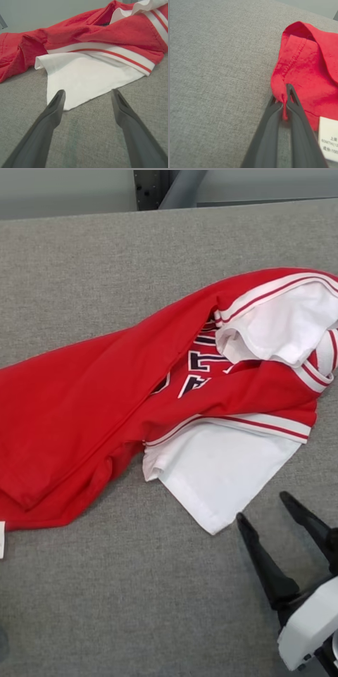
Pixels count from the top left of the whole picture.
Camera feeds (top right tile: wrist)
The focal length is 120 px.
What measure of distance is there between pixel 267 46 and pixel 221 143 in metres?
0.120

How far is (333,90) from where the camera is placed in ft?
0.353

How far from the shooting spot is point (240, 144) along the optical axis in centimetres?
9.7

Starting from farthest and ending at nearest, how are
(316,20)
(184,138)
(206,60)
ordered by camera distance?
1. (316,20)
2. (206,60)
3. (184,138)

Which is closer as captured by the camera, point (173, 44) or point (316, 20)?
point (173, 44)

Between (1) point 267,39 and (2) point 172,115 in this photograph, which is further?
(1) point 267,39

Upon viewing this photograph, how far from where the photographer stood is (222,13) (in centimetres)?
20.4

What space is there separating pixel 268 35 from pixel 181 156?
16.2 centimetres

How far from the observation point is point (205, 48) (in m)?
0.151

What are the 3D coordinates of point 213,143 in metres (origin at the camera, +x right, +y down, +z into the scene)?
(-0.029, 0.044, 0.098)

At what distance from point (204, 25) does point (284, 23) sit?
0.412ft

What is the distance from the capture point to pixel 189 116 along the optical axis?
108 mm

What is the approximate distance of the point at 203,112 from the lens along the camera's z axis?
4.31 inches

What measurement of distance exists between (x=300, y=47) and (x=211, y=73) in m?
0.092

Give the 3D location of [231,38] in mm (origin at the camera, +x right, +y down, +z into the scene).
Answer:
(-29, -59, 165)

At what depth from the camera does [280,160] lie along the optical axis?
0.295ft

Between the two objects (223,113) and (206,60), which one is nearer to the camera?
(223,113)

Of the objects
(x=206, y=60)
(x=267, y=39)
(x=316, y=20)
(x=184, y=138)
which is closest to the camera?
(x=184, y=138)

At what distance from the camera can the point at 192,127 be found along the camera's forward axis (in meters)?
0.104

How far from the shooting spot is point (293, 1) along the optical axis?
53.3 cm

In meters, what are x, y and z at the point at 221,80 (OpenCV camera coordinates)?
(-0.030, -0.003, 0.127)

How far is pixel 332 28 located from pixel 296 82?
0.647 ft

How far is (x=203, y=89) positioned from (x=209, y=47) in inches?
2.24
